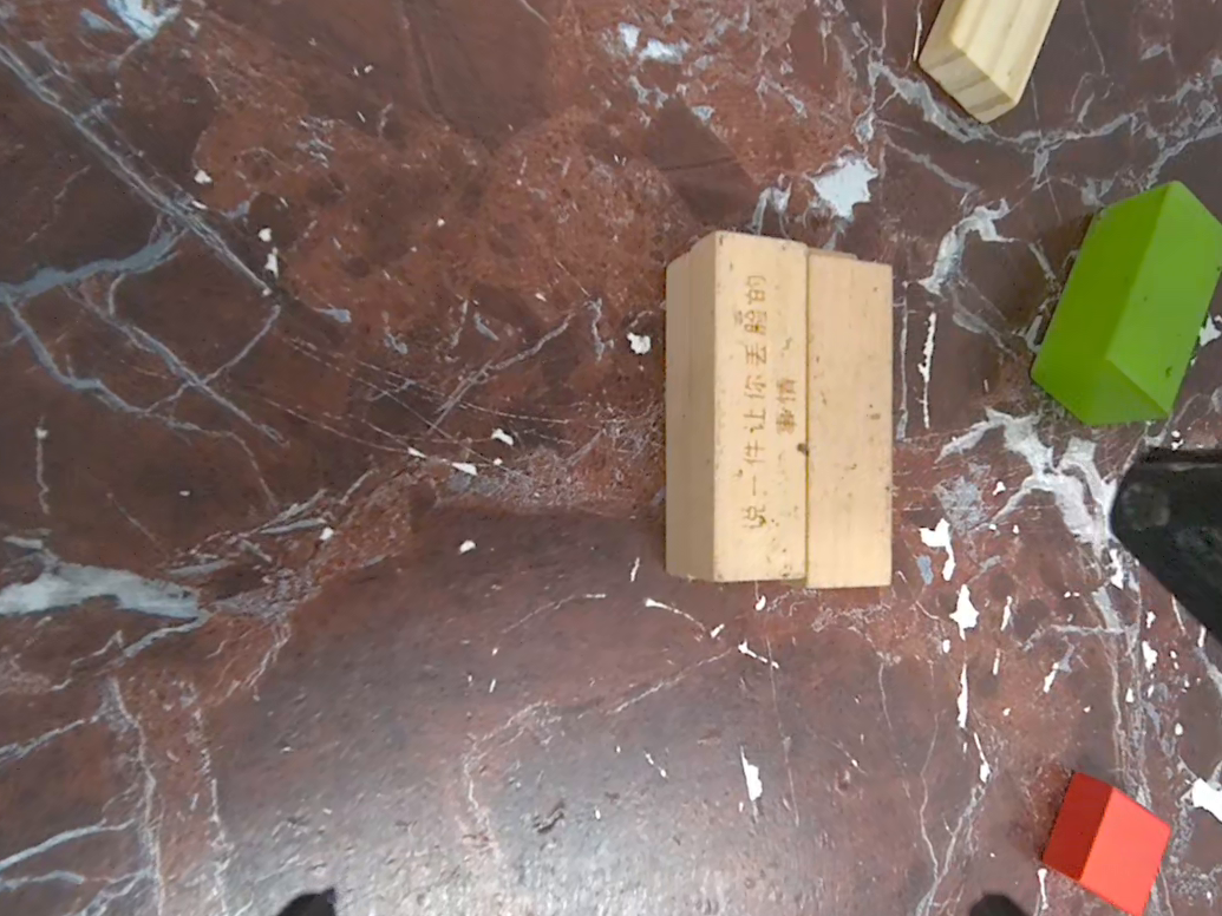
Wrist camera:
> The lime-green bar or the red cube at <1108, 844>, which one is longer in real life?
The lime-green bar
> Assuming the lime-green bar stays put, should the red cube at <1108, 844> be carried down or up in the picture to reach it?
Up
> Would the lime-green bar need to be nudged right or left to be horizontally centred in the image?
Left
